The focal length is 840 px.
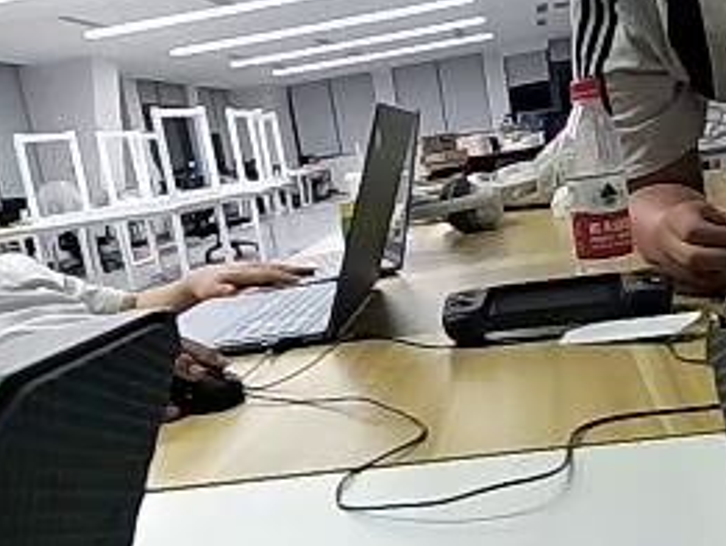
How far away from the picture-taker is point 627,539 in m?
0.340

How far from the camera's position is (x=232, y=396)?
67.8cm

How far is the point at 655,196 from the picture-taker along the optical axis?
90.6 cm

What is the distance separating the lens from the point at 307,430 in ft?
1.882

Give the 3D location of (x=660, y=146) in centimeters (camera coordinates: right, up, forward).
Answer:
(34.9, 14.9, 95.6)

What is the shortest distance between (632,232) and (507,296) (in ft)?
0.620

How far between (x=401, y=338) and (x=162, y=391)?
68.5 cm

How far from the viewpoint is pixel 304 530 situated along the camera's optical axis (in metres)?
0.419

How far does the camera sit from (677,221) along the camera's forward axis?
78.0 cm

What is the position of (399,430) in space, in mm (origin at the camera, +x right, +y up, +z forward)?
(24, -100, 534)

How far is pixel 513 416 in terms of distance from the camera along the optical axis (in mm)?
522

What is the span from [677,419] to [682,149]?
588 millimetres

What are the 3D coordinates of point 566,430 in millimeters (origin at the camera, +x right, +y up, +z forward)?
(117, -91, 473)

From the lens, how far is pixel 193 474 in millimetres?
533

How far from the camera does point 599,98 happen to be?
34.13 inches
